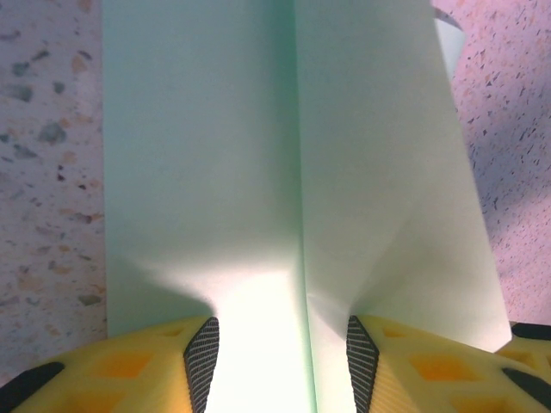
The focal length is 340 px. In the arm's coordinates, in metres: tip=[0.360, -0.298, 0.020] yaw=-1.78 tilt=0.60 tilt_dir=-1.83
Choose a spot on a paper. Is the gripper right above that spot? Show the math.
Paper: at (226, 171)
Where the gripper would land: (264, 310)
Offset right in the image ~ -0.008 m
Offset up in the image ~ 0.045 m
Image right, in the arm's axes = (cos(yaw), sin(yaw)) = (cos(-1.78), sin(-1.78)) = (-0.208, -0.978)
Image up, in the arm's axes = (-sin(yaw), cos(yaw)) = (0.978, -0.208)
Move = offset right * image right + offset up * image up = -0.008 * (-0.208, -0.978) + 0.045 * (0.978, -0.208) = (0.046, -0.002) m
Target = tip + move = (0.360, -0.298) + (0.046, -0.002) = (0.406, -0.300) m
Length of the move = sqrt(0.046**2 + (-0.002)**2) = 0.046 m
Lined up (within 0.02 m)? 0.046 >= 0.02, so no
